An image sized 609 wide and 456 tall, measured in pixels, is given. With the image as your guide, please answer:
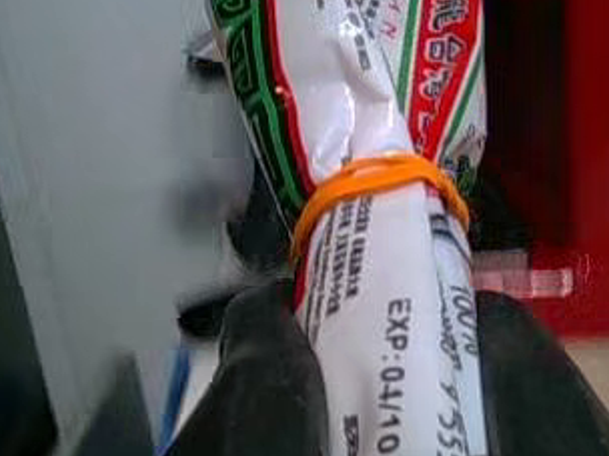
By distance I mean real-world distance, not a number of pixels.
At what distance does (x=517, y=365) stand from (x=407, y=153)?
3.7 cm

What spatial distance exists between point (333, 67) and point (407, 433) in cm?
5.8

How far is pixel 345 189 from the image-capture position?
0.310ft

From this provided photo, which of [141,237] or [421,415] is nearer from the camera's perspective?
[421,415]

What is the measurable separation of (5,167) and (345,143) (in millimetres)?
519

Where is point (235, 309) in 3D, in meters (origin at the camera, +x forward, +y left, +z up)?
(0.090, 0.008, -0.009)

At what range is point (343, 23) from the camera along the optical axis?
0.112 m

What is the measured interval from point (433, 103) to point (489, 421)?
0.054 metres

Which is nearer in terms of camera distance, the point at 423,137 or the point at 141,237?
the point at 423,137

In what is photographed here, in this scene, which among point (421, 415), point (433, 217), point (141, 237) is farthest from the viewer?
point (141, 237)

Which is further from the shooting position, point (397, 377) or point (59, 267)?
point (59, 267)

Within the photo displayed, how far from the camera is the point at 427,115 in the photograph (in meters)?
0.109

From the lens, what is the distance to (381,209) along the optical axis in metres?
0.089

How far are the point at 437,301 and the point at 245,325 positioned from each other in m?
0.020

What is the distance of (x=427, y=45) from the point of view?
0.116m

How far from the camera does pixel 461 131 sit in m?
0.110

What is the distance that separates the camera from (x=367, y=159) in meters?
0.100

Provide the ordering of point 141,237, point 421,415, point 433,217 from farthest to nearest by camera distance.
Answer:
point 141,237 > point 433,217 > point 421,415

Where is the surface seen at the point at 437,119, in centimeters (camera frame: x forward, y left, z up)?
(10.9, -1.8, 1.4)

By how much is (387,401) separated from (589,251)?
35.7 centimetres

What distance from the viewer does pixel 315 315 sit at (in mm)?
82

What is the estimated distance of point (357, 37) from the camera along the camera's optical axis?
110mm

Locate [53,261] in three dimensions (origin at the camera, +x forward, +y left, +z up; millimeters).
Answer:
(617, 189, -25)
